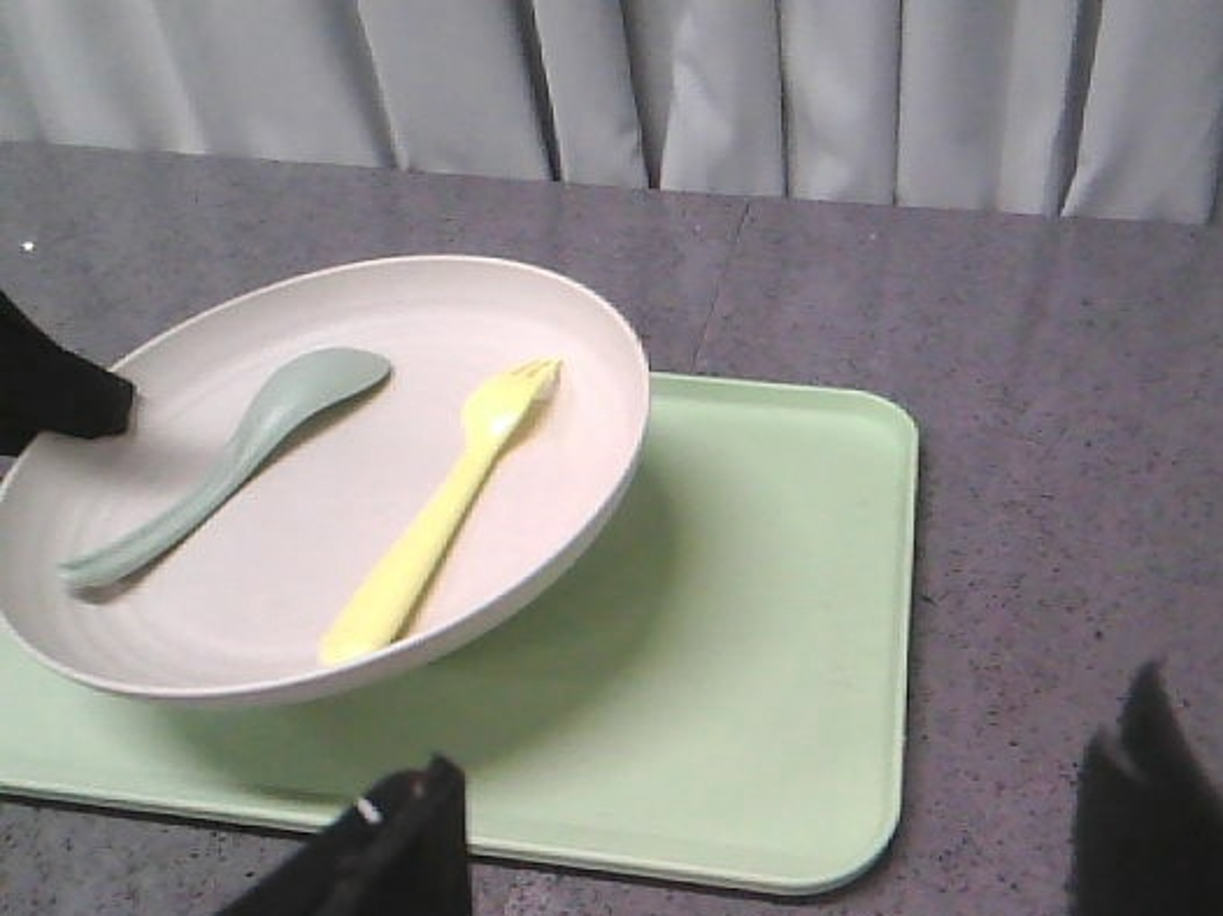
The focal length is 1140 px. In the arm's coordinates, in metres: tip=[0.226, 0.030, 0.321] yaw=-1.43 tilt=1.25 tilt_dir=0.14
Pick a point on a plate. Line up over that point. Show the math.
Plate: at (219, 626)
Where the gripper would land: below the image
Gap right in the image ~ -0.193 m
Gap up in the image ~ 0.228 m
Image right, in the arm's axes = (cos(yaw), sin(yaw)) = (cos(-1.43), sin(-1.43)) = (0.140, -0.990)
Image up, in the arm's axes = (-sin(yaw), cos(yaw)) = (0.990, 0.140)
Move = gap right * image right + gap up * image up = -0.193 * (0.140, -0.990) + 0.228 * (0.990, 0.140) = (0.199, 0.223) m
New position = tip + move = (0.226, 0.030) + (0.199, 0.223) = (0.425, 0.253) m
Length of the move = sqrt(0.199**2 + 0.223**2) = 0.299 m
Lined up already (within 0.02 m)? 0.299 >= 0.02, so no
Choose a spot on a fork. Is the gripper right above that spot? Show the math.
Fork: at (384, 598)
Where the gripper would land: below the image
Gap right in the image ~ -0.134 m
Gap up in the image ~ 0.234 m
Image right, in the arm's axes = (cos(yaw), sin(yaw)) = (cos(-1.43), sin(-1.43)) = (0.140, -0.990)
Image up, in the arm's axes = (-sin(yaw), cos(yaw)) = (0.990, 0.140)
Move = gap right * image right + gap up * image up = -0.134 * (0.140, -0.990) + 0.234 * (0.990, 0.140) = (0.213, 0.165) m
New position = tip + move = (0.226, 0.030) + (0.213, 0.165) = (0.439, 0.195) m
Length of the move = sqrt(0.213**2 + 0.165**2) = 0.269 m
Lined up (within 0.02 m)? 0.269 >= 0.02, so no
